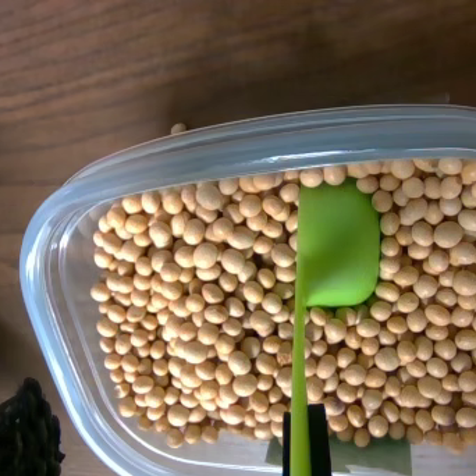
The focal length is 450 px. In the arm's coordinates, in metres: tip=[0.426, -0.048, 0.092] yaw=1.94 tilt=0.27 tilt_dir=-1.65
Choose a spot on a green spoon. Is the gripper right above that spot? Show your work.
Green spoon: at (340, 251)
Going straight down, the gripper lands at: (303, 311)
Offset right in the picture ≈ 0.011 m
Offset up in the picture ≈ 0.022 m
Picture right, in the arm's axes = (cos(yaw), sin(yaw)) = (cos(1.94), sin(1.94)) = (-0.361, 0.933)
Picture up, in the arm's axes = (-sin(yaw), cos(yaw)) = (-0.933, -0.361)
Move = offset right * picture right + offset up * picture up = 0.011 * (-0.361, 0.933) + 0.022 * (-0.933, -0.361) = (-0.024, 0.002) m
Target = tip + move = (0.426, -0.048) + (-0.024, 0.002) = (0.402, -0.046) m
Length of the move = sqrt((-0.024)^2 + 0.002^2) = 0.024 m
Lined up (within 0.02 m)? 0.024 >= 0.02, so no
